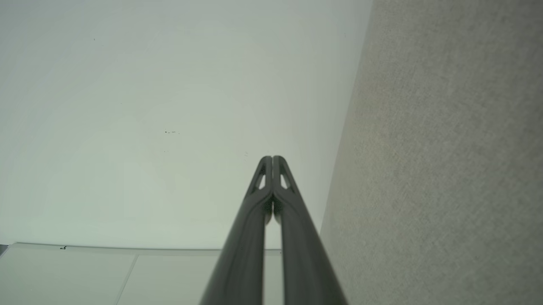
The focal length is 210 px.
**Question:** what's the real distance the spot at pixel (317, 57) to the spot at pixel (225, 78)
[cm] A rough figure will do. Format: JSON
**Answer:** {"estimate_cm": 23}

**Question:** Is the distance from the camera to the spot at pixel (104, 107) smaller than the distance from the camera to the spot at pixel (97, 31)? Format: JSON
**Answer:** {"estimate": false}

**Question:** please estimate depth for the spot at pixel (138, 73)
[cm] A rough figure will do. Format: JSON
**Answer:** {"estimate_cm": 51}

**Question:** Give the 3D distance separating the spot at pixel (62, 68) and the spot at pixel (173, 39). [cm] A rough figure will do. Format: JSON
**Answer:** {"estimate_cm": 31}

